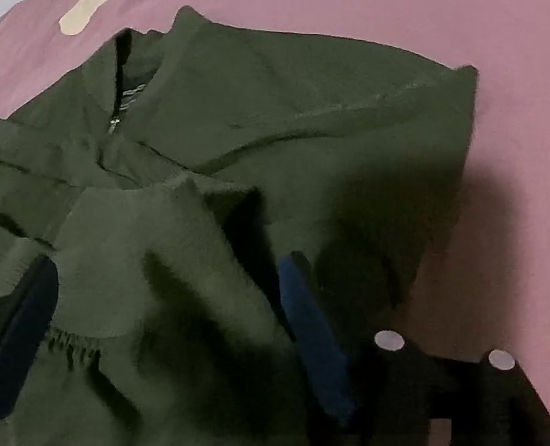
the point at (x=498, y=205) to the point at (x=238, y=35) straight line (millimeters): 228
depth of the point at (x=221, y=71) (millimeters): 284
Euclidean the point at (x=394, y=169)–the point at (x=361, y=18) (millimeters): 145
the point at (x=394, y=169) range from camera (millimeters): 180
